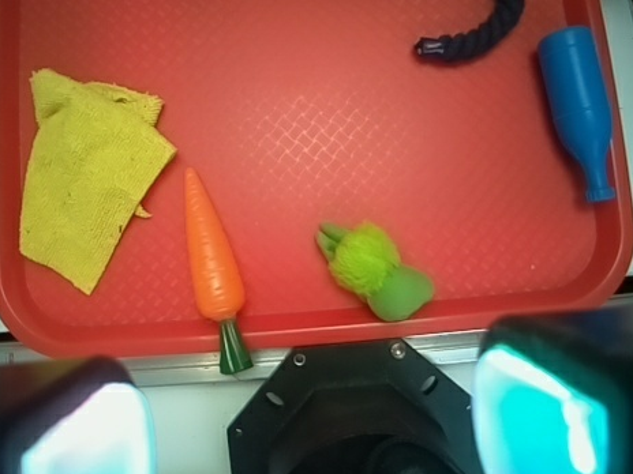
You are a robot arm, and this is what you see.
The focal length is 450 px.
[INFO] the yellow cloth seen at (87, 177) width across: 8.1 centimetres.
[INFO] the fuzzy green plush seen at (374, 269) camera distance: 25.6 centimetres.
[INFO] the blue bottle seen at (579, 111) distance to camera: 27.7 centimetres.
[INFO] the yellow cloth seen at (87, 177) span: 13.5 centimetres.
